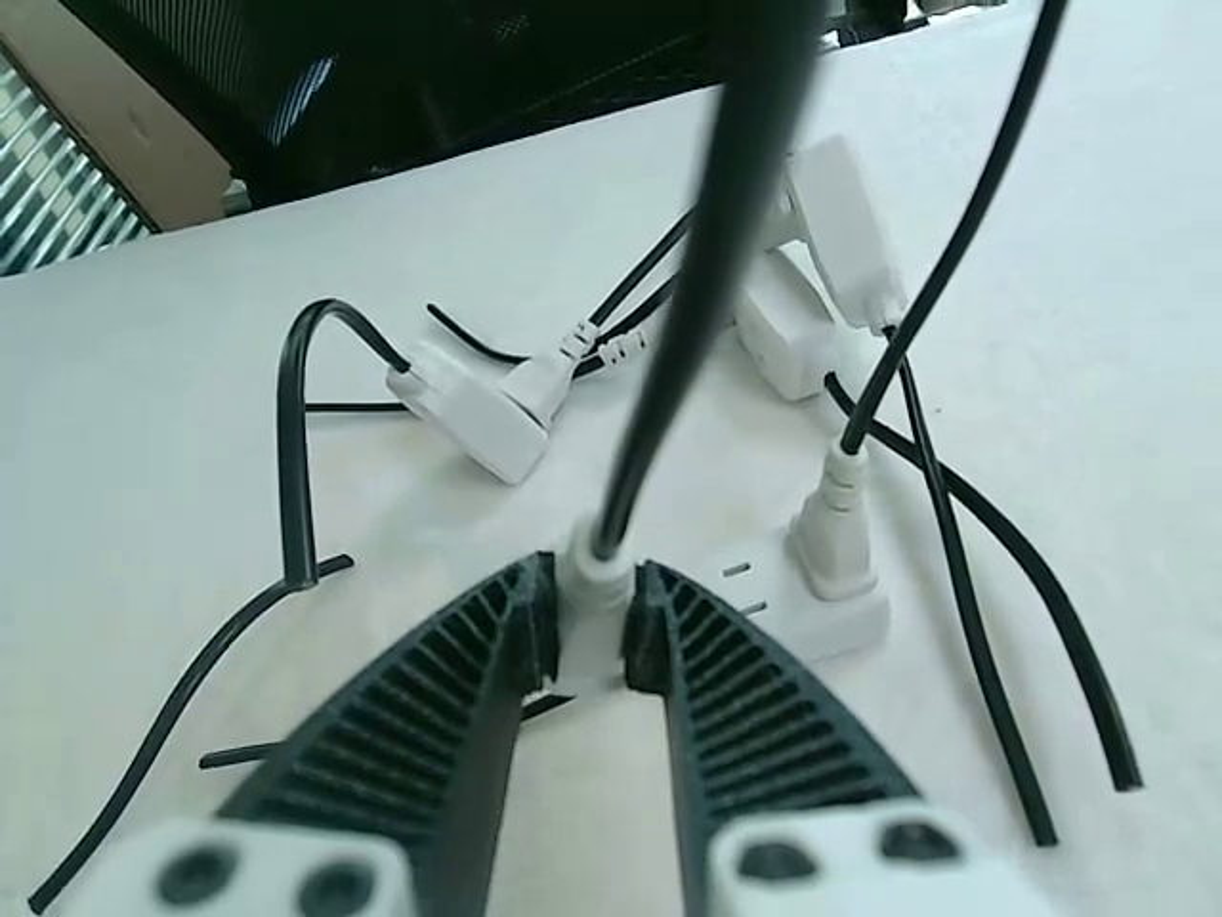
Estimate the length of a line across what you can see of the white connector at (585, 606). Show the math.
Real span ≈ 1.0 cm
Edges: (560, 606), (627, 608)
Apparent span = √((627 - 560)² + (608 - 606)²) = 67 px
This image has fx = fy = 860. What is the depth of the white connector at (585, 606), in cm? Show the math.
Distance = focal length × real span / apparent span = 860 × 1.0 / 67 = 12.8 cm
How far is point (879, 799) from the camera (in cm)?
8.4
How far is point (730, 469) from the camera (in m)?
0.260
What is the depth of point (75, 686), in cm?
26.7
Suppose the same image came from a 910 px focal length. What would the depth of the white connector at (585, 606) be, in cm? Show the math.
Distance = focal length × real span / apparent span = 910 × 1.0 / 67 = 13.6 cm
